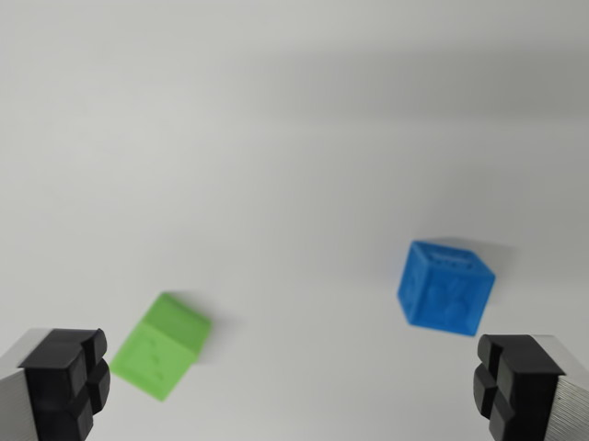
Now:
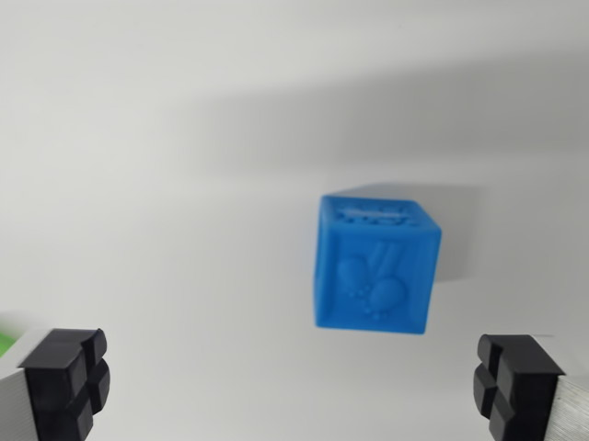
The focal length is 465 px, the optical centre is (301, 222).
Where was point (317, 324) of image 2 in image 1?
[411, 323]
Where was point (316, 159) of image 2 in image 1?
[413, 217]
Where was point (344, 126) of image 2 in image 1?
[435, 199]
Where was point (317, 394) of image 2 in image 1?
[385, 371]
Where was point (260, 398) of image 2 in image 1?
[347, 368]
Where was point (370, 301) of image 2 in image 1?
[444, 313]
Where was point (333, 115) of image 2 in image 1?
[429, 192]
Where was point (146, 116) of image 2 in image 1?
[311, 178]
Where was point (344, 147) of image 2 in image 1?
[432, 212]
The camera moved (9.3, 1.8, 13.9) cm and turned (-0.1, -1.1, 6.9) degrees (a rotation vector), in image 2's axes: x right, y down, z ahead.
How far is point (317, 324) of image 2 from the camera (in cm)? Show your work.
In image 1: (411, 323)
Lens distortion: small
Corrected for the turn = (411, 323) rotated by (0.1, 1.1, -6.9) degrees = (432, 308)
Shift in x = 432 - 317 = 115 px
Pixels from centre = 432 - 301 = 131 px
Depth = (focal length * move right - pixels from centre * move ahead) / shift = (465 * 9.3 - 131 * 13.9) / 115 = (4324.5 - 1820.9) / 115 = 2503.6 / 115 = 21.8 cm
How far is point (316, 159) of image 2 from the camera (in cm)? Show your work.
In image 1: (413, 217)
Lens distortion: small
Corrected for the turn = (413, 217) rotated by (0.1, 1.1, -6.9) degrees = (421, 202)
Shift in x = 421 - 316 = 105 px
Pixels from centre = 421 - 301 = 120 px
Depth = (focal length * move right - pixels from centre * move ahead) / shift = (465 * 9.3 - 120 * 13.9) / 105 = (4324.5 - 1668) / 105 = 2656.5 / 105 = 25.3 cm
